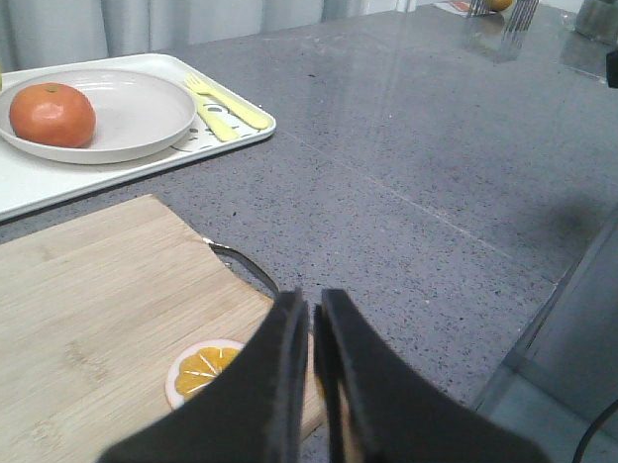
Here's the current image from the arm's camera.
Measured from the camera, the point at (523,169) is 58.3cm away.
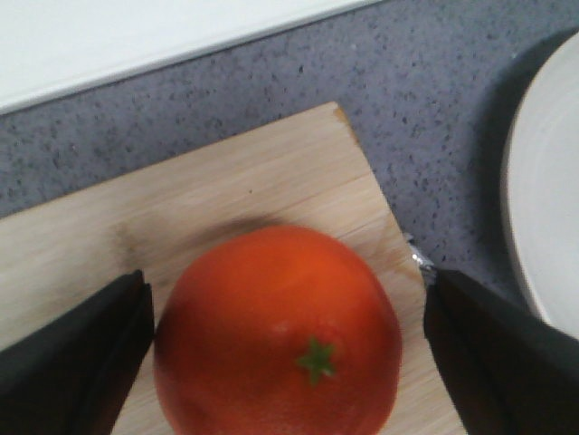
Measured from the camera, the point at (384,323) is 11.0cm away.
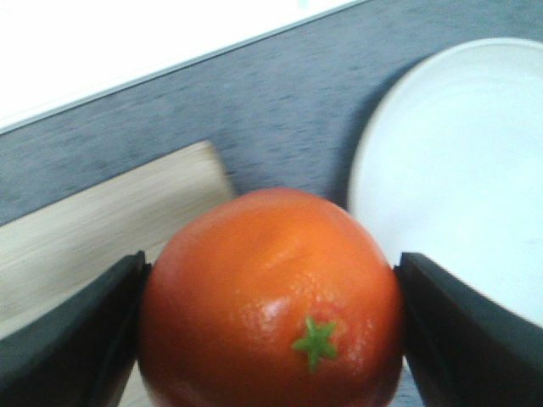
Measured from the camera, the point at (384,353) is 8.9cm away.
